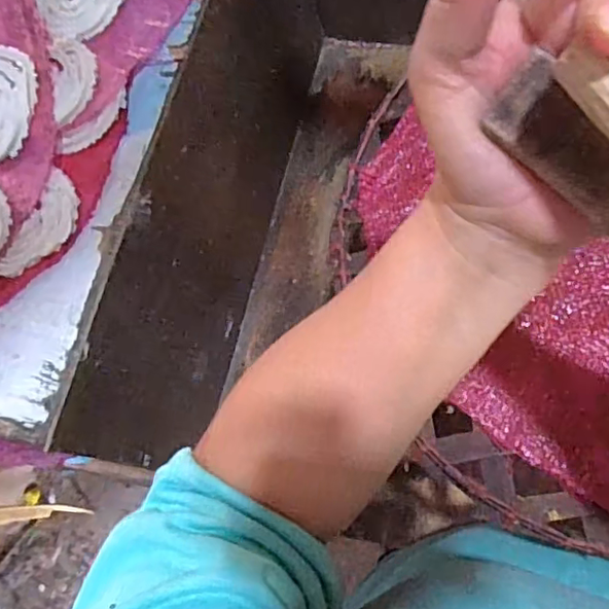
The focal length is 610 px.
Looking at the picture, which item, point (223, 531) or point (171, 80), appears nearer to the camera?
point (223, 531)

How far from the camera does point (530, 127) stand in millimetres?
181

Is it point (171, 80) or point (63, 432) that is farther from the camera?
point (171, 80)

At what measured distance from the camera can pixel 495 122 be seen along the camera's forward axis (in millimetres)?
182

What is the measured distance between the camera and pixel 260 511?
25.8 cm

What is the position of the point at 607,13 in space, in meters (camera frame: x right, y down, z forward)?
(0.068, -0.065, 0.129)

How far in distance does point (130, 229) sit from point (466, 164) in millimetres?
283

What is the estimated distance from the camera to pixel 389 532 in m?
0.535

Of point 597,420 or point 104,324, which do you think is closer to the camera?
point 597,420

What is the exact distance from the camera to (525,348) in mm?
357

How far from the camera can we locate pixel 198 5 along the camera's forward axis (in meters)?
0.468

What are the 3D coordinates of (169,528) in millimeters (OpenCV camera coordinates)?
(-53, 88, 247)

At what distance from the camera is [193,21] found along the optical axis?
1.524 ft

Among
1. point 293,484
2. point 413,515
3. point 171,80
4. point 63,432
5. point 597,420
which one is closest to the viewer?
point 293,484

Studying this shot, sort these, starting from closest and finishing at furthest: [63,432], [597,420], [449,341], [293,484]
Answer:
[449,341]
[293,484]
[597,420]
[63,432]

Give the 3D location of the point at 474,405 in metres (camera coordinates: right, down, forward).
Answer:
(0.101, 0.060, 0.352)

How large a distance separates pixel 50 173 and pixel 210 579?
12.30 inches

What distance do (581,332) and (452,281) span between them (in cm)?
17.4

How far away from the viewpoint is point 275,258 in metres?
0.664

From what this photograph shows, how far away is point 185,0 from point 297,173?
0.234m

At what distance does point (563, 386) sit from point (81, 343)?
0.297 metres

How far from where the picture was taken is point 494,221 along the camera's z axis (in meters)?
0.204

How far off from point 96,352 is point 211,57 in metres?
0.245
